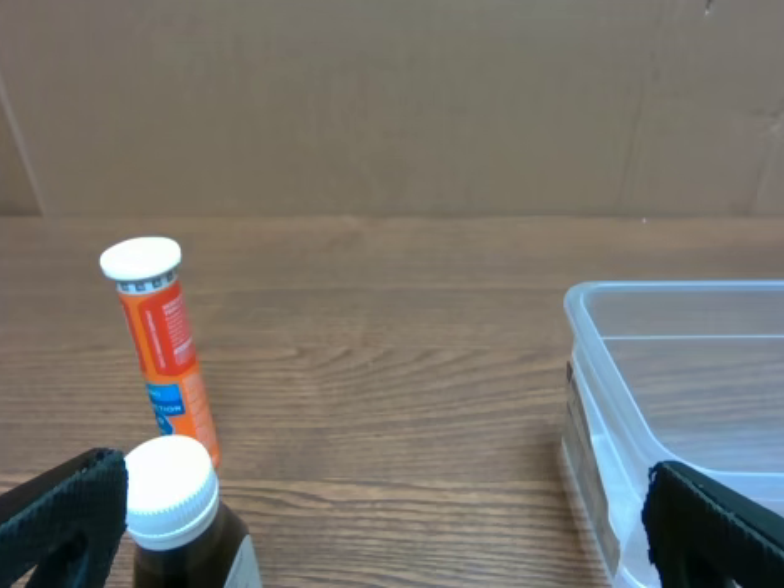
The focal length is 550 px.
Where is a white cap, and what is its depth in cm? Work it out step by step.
Location: (173, 493)
Endpoints: (171, 435), (174, 546)
Span in pixels = √((174 - 171)² + (546 - 435)²) = 111 px
Physical span ≈ 3.4 cm
Distance = focal length · physical span / span in pixels = 550 · 3.4 / 111 = 16.8 cm
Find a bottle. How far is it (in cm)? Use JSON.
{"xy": [194, 553], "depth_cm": 16.7}
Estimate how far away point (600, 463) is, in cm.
19.2
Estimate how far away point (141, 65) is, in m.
0.546
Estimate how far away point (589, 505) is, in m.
0.271
